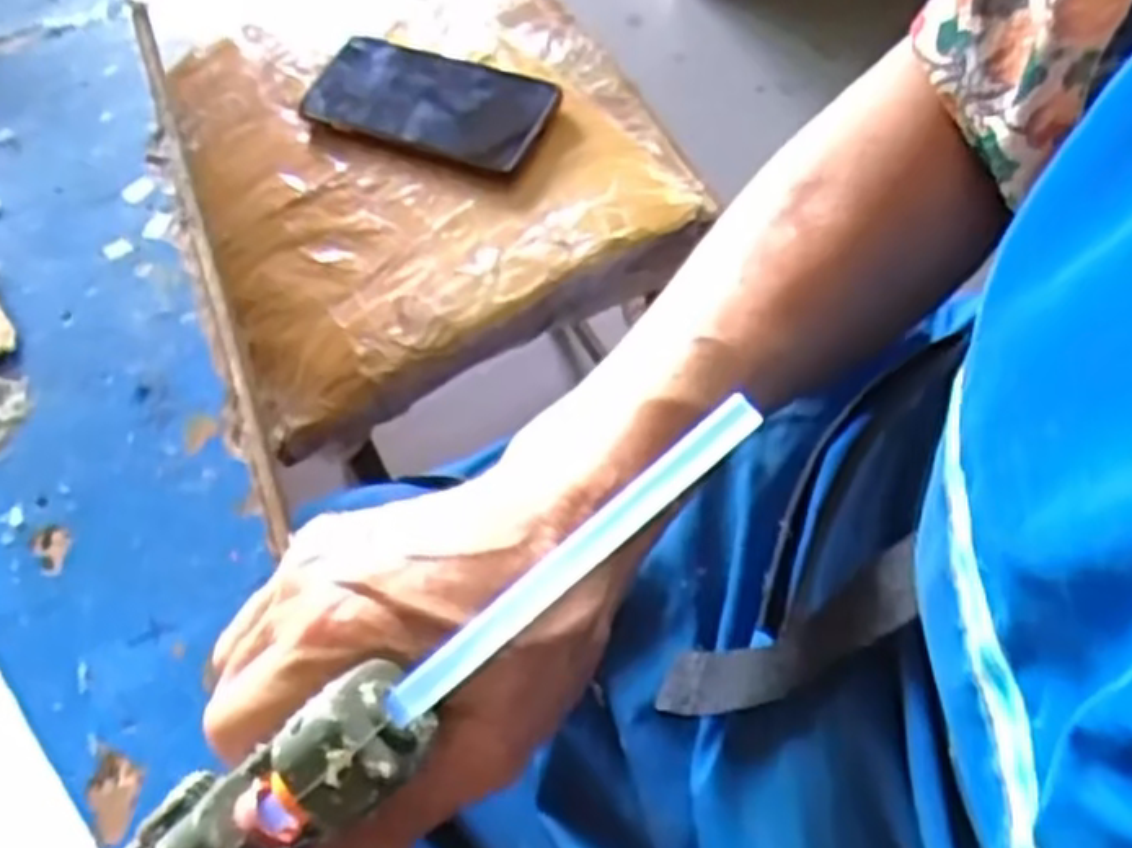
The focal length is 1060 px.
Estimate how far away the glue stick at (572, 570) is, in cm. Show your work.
Edges: (388, 718), (753, 403)
Physical span across the line of sight ≈ 9.6 cm
Span in pixels = √((753 - 388)² + (718 - 403)²) = 482 px
Distance = focal length × physical span / span in pixels = 1060 × 9.6 / 482 = 21.1 cm
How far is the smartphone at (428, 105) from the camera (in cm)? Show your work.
Edges: (317, 77), (543, 134)
Physical span across the line of sight ≈ 15.8 cm
Span in pixels = √((543 - 317)² + (134 - 77)²) = 233 px
Distance = focal length × physical span / span in pixels = 1060 × 15.8 / 233 = 71.9 cm
